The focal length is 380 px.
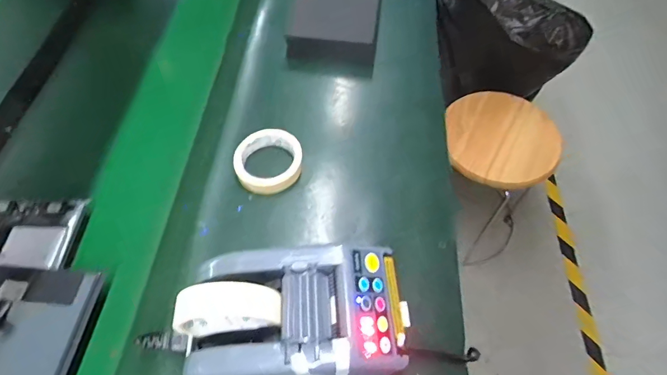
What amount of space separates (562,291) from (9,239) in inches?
52.65

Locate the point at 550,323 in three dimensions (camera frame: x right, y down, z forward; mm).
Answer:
(631, 394, 1107)

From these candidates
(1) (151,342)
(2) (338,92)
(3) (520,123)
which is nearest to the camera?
(1) (151,342)

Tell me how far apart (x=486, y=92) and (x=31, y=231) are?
3.159ft

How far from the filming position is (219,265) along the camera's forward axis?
0.371 meters

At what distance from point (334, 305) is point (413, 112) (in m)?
0.353

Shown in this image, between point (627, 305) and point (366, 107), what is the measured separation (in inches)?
40.56

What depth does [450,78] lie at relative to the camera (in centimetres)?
100.8

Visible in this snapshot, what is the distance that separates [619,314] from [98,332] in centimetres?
129.5

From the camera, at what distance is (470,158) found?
1.056 metres

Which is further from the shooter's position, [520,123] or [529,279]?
[529,279]

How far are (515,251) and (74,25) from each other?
4.359 ft

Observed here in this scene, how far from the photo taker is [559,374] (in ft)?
3.458

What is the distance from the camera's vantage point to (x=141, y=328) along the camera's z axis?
0.441 m

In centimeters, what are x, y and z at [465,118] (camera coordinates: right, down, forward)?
(35.4, -18.4, 102.0)

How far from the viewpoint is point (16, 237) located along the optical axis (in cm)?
48.9

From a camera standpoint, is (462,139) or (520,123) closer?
(520,123)

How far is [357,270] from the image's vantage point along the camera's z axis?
0.350m

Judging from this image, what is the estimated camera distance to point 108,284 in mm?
486

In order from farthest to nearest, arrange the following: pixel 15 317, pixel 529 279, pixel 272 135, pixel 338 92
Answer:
pixel 529 279 > pixel 338 92 > pixel 272 135 > pixel 15 317

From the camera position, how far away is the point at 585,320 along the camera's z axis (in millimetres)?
1126

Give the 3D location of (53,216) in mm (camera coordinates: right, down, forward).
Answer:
(-374, 39, 509)

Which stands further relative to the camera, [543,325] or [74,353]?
[543,325]
